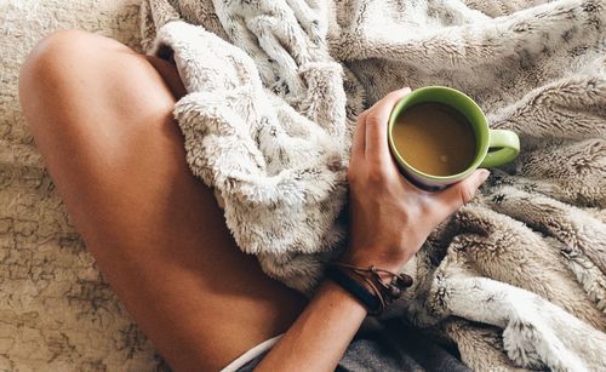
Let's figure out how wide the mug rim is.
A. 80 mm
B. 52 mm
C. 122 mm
A.

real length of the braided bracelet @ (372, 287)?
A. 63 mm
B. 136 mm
A.

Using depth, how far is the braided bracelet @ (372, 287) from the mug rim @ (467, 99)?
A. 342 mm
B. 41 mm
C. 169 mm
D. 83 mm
C.

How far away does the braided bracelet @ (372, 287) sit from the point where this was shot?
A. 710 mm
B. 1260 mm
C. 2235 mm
A.

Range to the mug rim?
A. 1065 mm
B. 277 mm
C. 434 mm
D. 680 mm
D.

